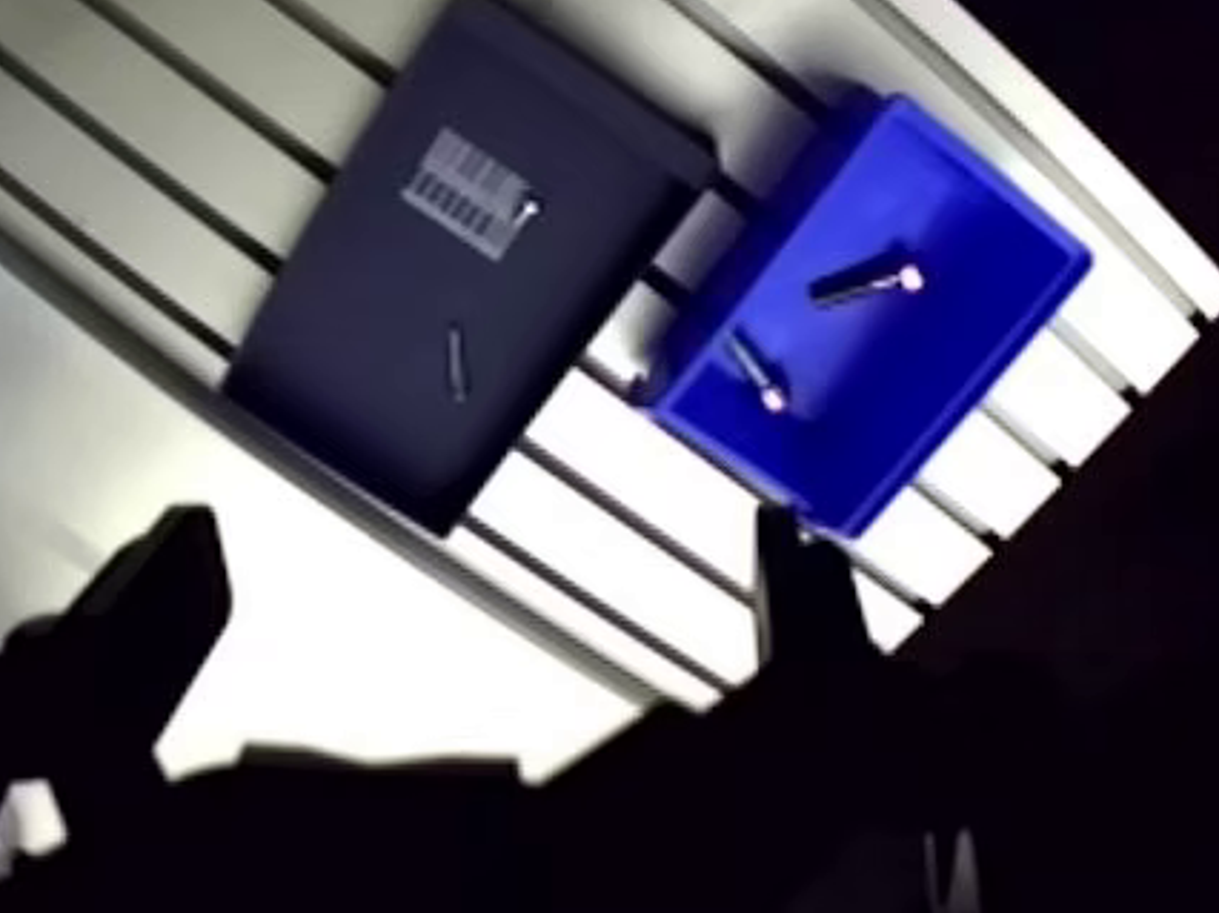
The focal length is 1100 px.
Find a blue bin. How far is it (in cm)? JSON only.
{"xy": [885, 362], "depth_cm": 48.0}
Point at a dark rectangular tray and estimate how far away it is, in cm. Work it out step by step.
Pixel: (505, 127)
Edges: (338, 183), (586, 348)
Span in pixels = √((586 - 338)² + (348 - 183)²) = 298 px
Real span ≈ 12.8 cm
Depth = focal length × real span / span in pixels = 1100 × 12.8 / 298 = 47.2 cm
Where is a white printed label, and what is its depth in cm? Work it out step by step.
Pixel: (464, 190)
Edges: (422, 161), (522, 228)
Span in pixels = √((522 - 422)² + (228 - 161)²) = 120 px
Real span ≈ 5.1 cm
Depth = focal length × real span / span in pixels = 1100 × 5.1 / 120 = 46.8 cm
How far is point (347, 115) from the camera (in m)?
0.440
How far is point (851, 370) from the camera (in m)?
0.488
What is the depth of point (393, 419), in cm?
48.9
